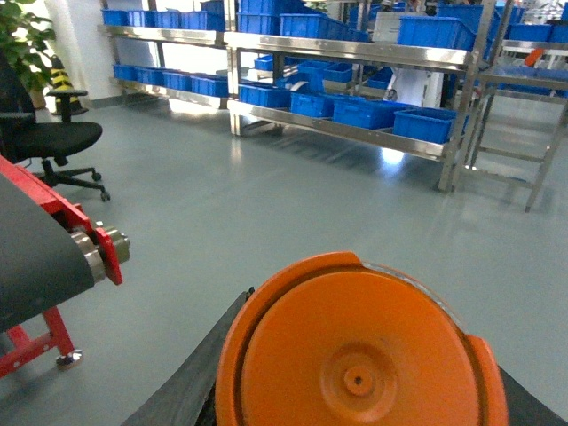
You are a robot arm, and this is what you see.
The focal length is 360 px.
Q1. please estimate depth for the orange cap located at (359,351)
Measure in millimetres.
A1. 67 millimetres.

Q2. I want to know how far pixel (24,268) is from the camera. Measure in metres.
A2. 0.468 metres.

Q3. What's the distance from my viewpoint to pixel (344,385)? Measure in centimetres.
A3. 6.6 centimetres.

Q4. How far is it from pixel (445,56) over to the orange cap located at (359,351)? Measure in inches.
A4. 93.2 inches.

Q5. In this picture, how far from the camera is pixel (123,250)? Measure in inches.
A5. 22.4 inches.

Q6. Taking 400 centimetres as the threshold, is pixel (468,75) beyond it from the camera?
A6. No.

